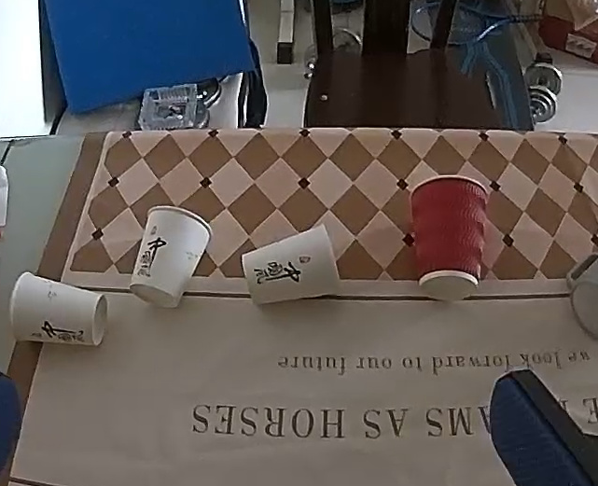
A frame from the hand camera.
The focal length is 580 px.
**The surface at x=275, y=161 vs the surface at x=130, y=290: is the first one nearer the camera? Yes or no?**
No

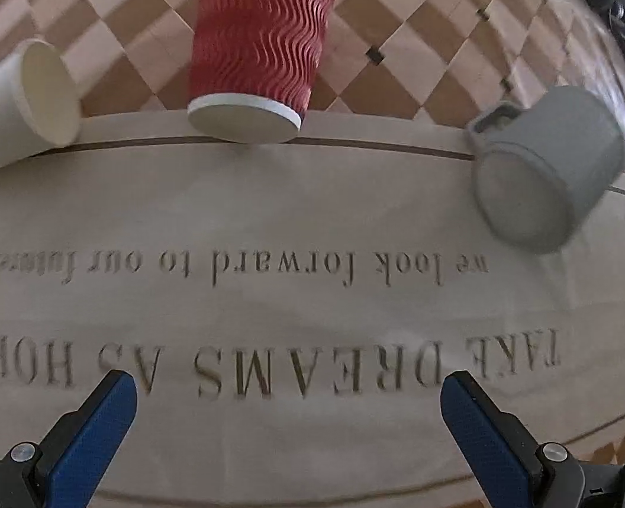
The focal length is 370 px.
**The surface at x=454, y=320 vs the surface at x=284, y=16: is the first one nearer the camera? Yes or no?**
No

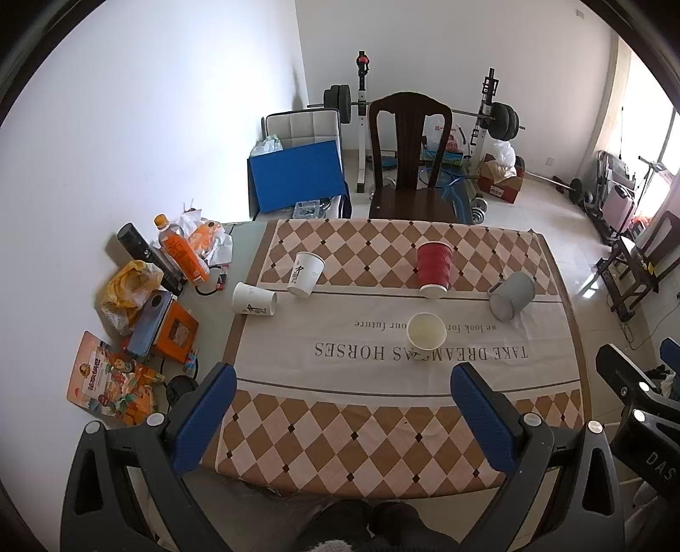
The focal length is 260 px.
**The surface at x=447, y=426 vs the surface at x=378, y=194: is the first one nearer the camera? Yes or no?**
Yes

